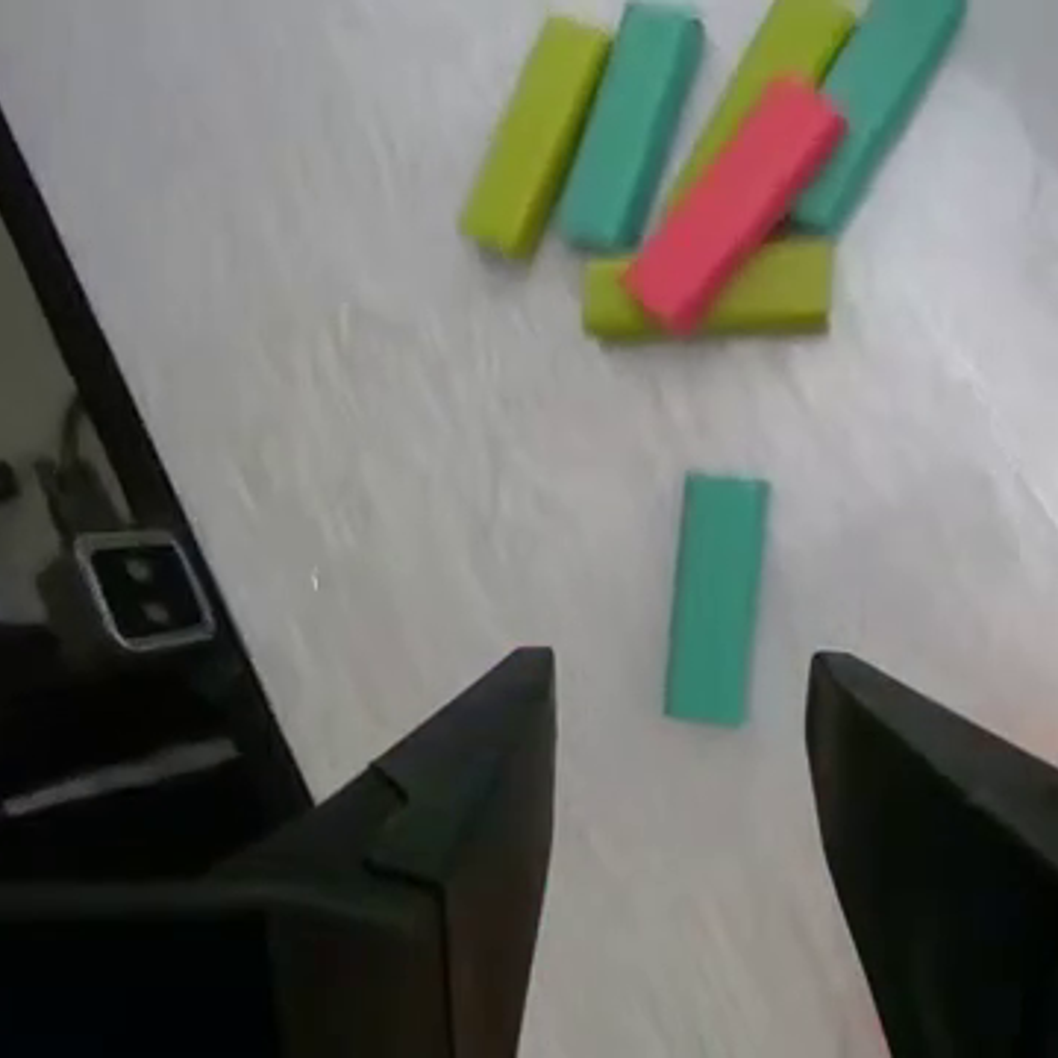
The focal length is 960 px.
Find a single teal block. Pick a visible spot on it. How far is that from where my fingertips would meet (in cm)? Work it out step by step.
Where the fingertips would meet: pixel (688, 694), depth: about 10.9 cm
Single teal block: pixel (718, 598), depth: about 29.5 cm
Forward = object depth - fingertip depth = 29.5 - 10.9 = 18.6 cm
Right of the fingertips: about 2.7 cm
Down from the fingertips: about 0.2 cm
Straight-line distance = sqrt(forward^2 + right^2 + down^2) = sqrt(18.6^2 + 2.7^2 + 0.2^2) = 18.8 cm
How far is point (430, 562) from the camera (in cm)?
34.5
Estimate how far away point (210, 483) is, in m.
0.380
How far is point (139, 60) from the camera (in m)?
0.390
